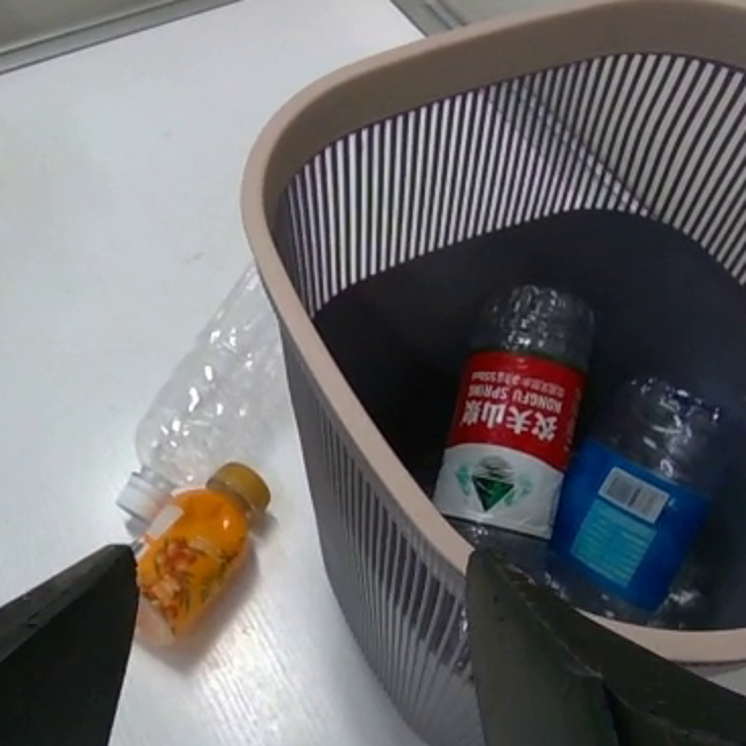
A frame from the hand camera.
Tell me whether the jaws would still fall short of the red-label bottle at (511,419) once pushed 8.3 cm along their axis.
yes
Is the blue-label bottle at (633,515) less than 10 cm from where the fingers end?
no
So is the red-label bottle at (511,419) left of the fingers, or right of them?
The answer is right.
